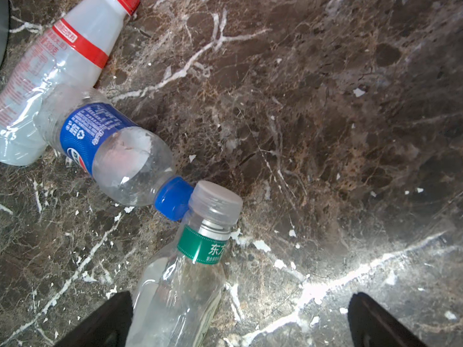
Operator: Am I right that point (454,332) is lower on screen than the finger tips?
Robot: Yes
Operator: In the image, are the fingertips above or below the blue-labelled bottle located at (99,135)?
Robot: Below
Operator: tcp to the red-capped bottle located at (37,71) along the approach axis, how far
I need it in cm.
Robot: 15.7 cm
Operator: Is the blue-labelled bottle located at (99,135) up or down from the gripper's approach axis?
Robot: Up
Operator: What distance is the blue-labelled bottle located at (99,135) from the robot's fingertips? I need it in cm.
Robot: 15.4 cm
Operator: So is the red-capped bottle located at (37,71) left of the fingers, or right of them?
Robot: Left
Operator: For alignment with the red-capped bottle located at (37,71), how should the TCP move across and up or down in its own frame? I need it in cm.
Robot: 18.0 cm to the left, 7.7 cm up
